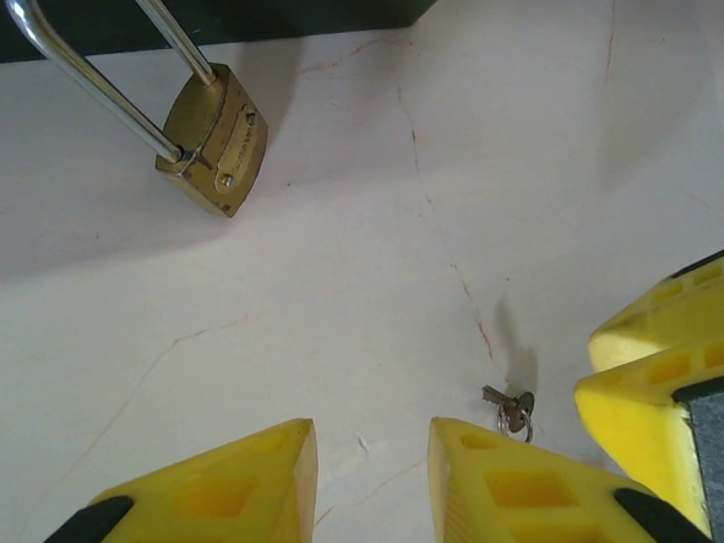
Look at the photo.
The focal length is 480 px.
For this image, determine the depth of the padlock at x=217, y=142. Answer in centimeters. No need to be exact.
Answer: About 11 cm.
How far is the padlock at x=217, y=142 to pixel x=535, y=204 in centimeters? No need to be exact.
Answer: About 13 cm.
Range to pixel x=17, y=368 in centimeters? No need to be exact.
Answer: About 11 cm.
Work out how far pixel x=640, y=134 is from the camera's viewpoint. Answer in centimeters. No need to be exact.
Answer: About 24 cm.
What depth does the camera see pixel x=28, y=321 at in centimeters? No need to be exact.
Answer: About 11 cm.
